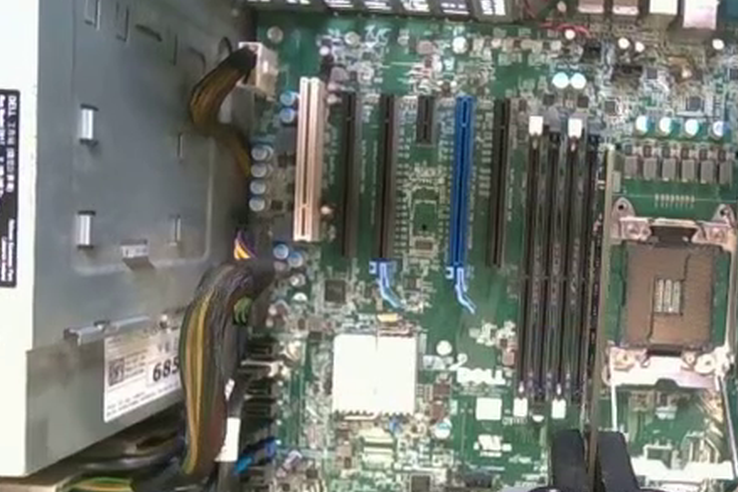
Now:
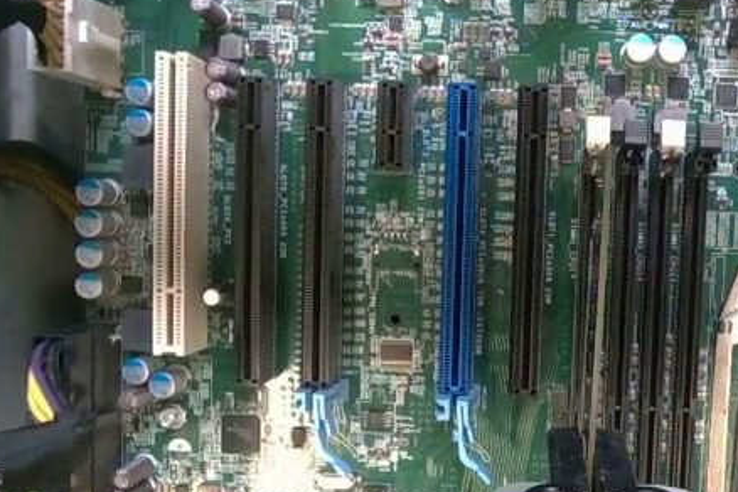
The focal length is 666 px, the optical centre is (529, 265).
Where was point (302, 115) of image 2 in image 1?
[376, 113]
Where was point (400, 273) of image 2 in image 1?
[427, 202]
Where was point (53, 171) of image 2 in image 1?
[240, 140]
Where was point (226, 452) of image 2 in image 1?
[326, 301]
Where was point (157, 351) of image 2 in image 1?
[296, 238]
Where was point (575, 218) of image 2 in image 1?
[525, 172]
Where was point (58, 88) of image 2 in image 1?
[242, 94]
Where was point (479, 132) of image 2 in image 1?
[473, 124]
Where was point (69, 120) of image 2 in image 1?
[247, 112]
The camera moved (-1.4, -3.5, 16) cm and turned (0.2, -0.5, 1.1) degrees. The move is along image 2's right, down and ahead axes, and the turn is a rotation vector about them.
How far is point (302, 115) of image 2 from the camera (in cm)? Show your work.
Same point in image 1: (376, 113)
Lens distortion: small
With the camera's turn undone = (376, 113) rotated by (-0.2, 0.5, -1.1) degrees = (379, 119)
Parallax in x = 379 − 302 = 77 px
Pixels from centre = 379 − 529 = -150 px
Depth = (focal length × move right − pixels from centre × move ahead) ÷ parallax = (666 × (-1.4) − (-150) × 16) ÷ 77 = (-932.4 − (-2400)) ÷ 77 = 1467.6 ÷ 77 = 19.1 cm
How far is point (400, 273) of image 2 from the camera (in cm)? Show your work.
Same point in image 1: (427, 202)
Lens distortion: small
With the camera's turn undone = (427, 202) rotated by (-0.2, 0.5, -1.1) degrees = (432, 206)
Parallax in y = 206 − 273 = -67 px
Pixels from centre = 206 − 265 = -59 px
Depth = (focal length × move down − pixels from centre × move ahead) ÷ parallax = (666 × (-3.5) − (-59) × 16) ÷ (-67) = (-2331 − (-944)) ÷ (-67) = -1387 ÷ (-67) = 20.7 cm
